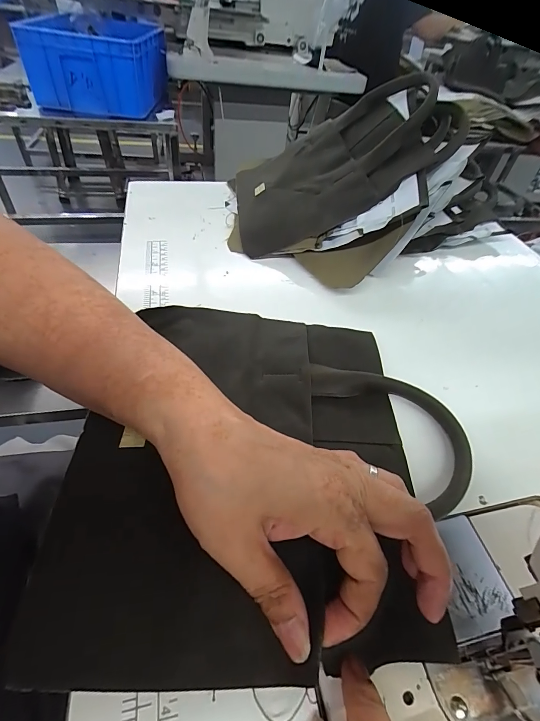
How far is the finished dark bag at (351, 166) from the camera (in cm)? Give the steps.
Edges: (240, 242), (458, 105)
True size ≈ 31.6 cm
Size in pixels = √((458 − 240)² + (242 − 105)²) = 257 px
Focal length ≈ 350 px
Distance from the camera = focal length × true size / size in pixels = 350 × 31.6 / 257 = 43.0 cm
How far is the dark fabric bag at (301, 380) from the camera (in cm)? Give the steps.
Edges: (5, 651), (458, 651)
True size ≈ 30.8 cm
Size in pixels = 458 − 5 = 453 px
Distance from the camera = focal length × true size / size in pixels = 350 × 30.8 / 453 = 23.8 cm
